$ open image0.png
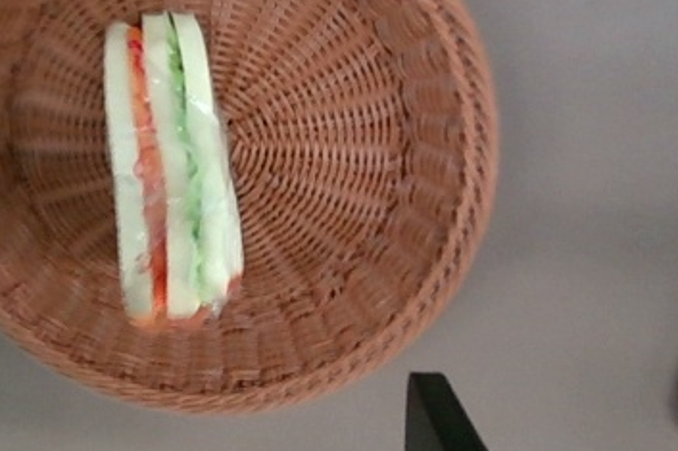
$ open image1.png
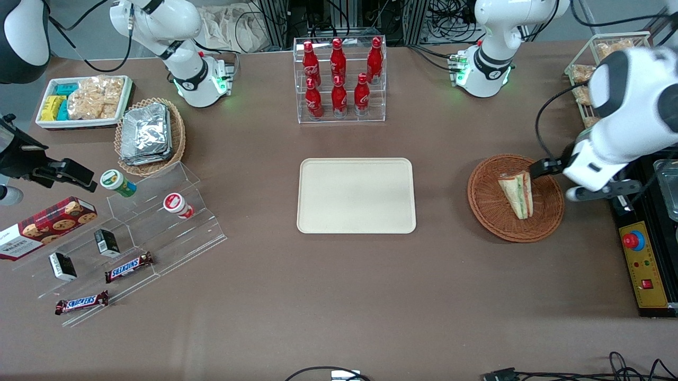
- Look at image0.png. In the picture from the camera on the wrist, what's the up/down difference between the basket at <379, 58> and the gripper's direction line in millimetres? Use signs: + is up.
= +59
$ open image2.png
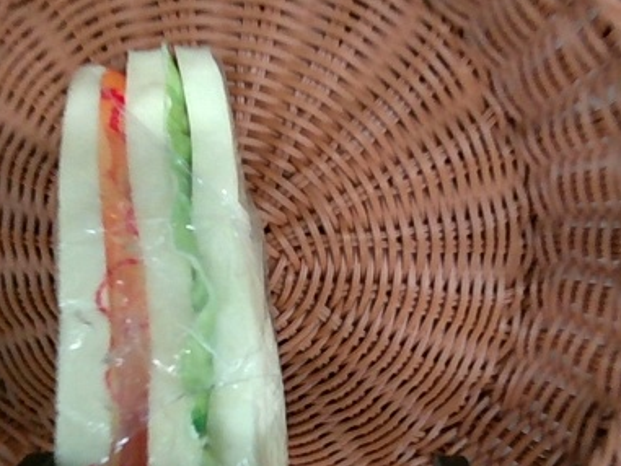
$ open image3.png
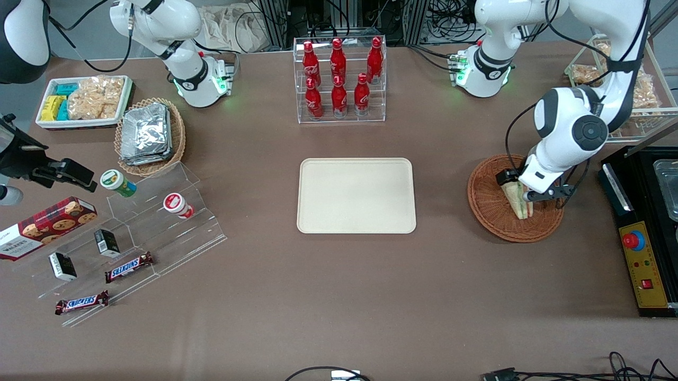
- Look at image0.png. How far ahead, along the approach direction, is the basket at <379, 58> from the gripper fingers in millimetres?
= 240
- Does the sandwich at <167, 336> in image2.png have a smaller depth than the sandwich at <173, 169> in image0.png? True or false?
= True.
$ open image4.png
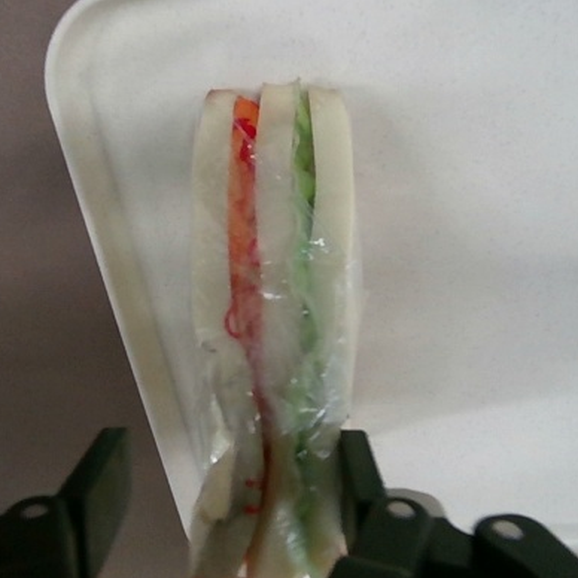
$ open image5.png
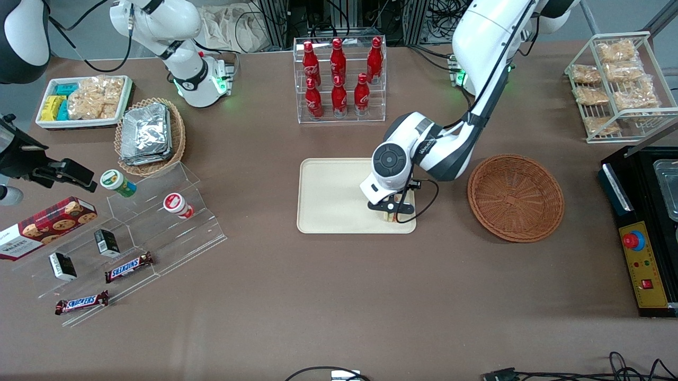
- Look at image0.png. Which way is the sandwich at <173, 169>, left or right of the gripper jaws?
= left
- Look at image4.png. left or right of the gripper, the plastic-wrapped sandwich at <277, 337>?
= right
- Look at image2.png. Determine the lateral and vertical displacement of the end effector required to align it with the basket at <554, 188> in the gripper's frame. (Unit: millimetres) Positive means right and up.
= +97, +69
